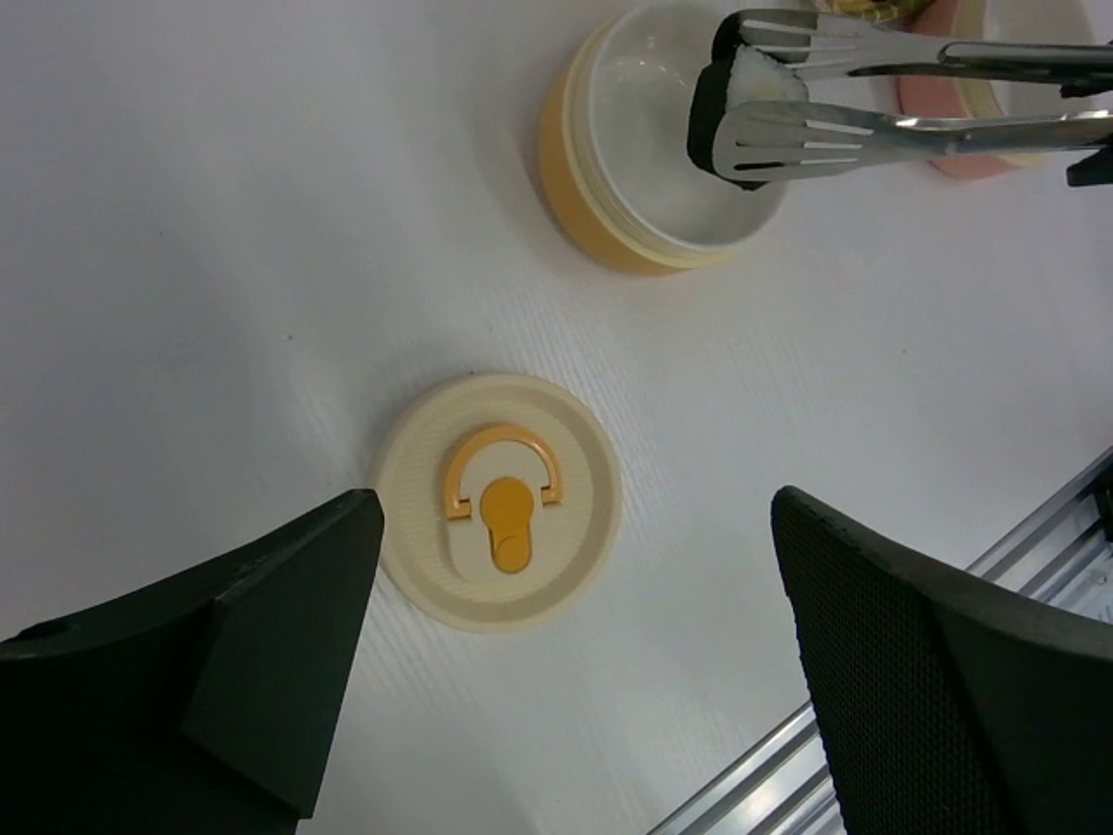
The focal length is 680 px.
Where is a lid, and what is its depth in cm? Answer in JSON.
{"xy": [496, 477], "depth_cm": 29.6}
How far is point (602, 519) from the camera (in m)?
0.320
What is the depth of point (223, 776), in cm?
8.5
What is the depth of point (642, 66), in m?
0.330
